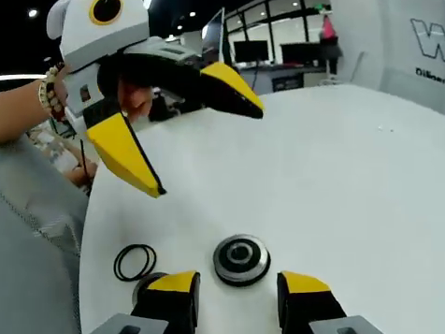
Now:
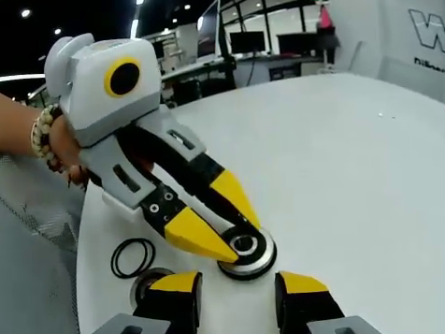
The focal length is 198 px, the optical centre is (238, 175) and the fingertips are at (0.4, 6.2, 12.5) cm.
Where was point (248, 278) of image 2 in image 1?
[244, 284]
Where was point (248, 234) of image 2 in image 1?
[244, 243]
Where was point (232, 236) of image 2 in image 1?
[229, 245]
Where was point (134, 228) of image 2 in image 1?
[136, 234]
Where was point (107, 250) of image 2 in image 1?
[110, 254]
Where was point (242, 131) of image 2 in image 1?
[244, 141]
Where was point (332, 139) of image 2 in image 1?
[331, 152]
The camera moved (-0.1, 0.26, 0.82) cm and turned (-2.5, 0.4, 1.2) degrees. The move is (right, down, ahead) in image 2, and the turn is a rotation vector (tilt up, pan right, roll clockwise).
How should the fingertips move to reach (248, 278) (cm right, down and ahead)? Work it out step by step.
In image 1: (244, 284)
Lens distortion: too large to triangulate
Depth ≈ 12.1 cm
Right of the camera ≈ 0.6 cm
Down from the camera ≈ 6.9 cm
Offset = (right, down, depth) − fingertips = (0.6, 6.9, 12.1) − (0.4, 6.2, 12.5) = (0.2, 0.7, -0.4) cm
Is that point where the fingertips would close? yes
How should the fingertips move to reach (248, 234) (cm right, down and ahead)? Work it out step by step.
In image 1: (244, 243)
Lens distortion: small
With the camera's turn undone = (244, 243) rotated by (2.5, -0.4, -1.2) degrees = (244, 233)
Shift in x = 244 − 248 = -4 px, too small to triangulate
Depth ≈ 13.4 cm
Right of the camera = (x − centre x) × depth / focal length = (248 − 238) × 13.4 / 198 = 0.7 cm
Down from the camera = (y − centre y) × depth / focal length = (234 − 175) × 13.4 / 198 = 4.0 cm
Offset = (right, down, depth) − fingertips = (0.7, 4.0, 13.4) − (0.4, 6.2, 12.5) = (0.3, -2.2, 0.9) cm
Is that point where the fingertips would close? no
